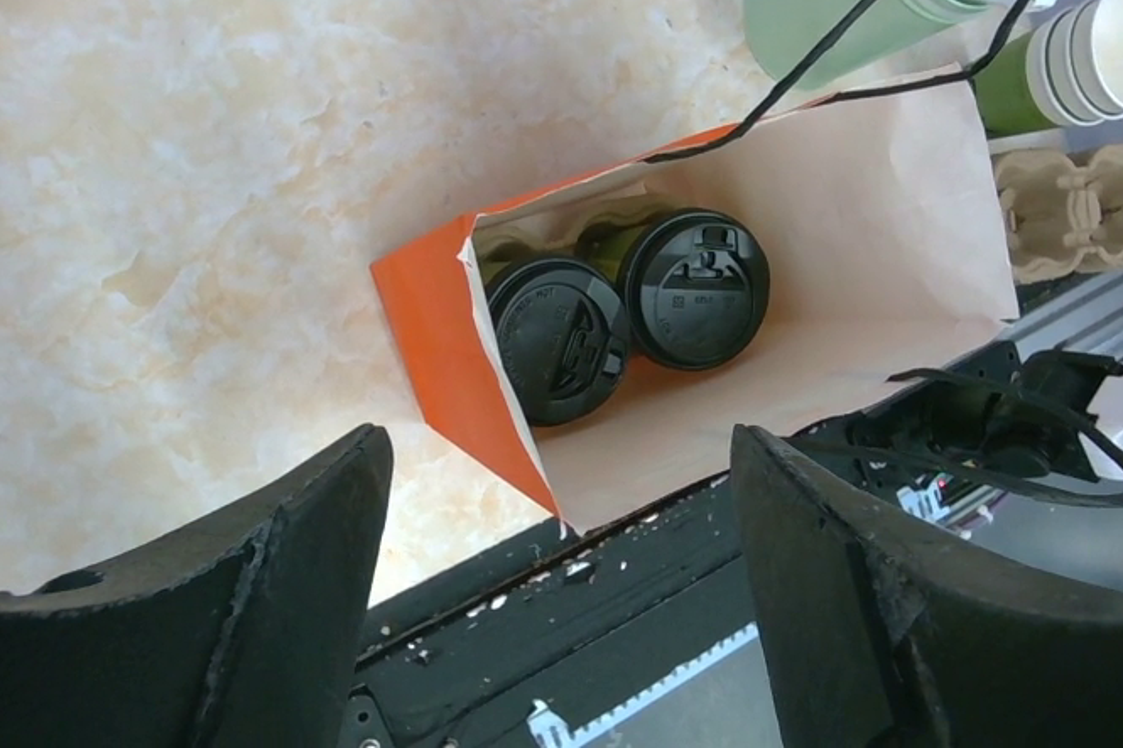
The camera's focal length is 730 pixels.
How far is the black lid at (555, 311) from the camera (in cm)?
37.6
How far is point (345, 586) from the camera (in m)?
0.116
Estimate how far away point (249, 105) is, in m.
0.448
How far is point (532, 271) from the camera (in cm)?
35.5
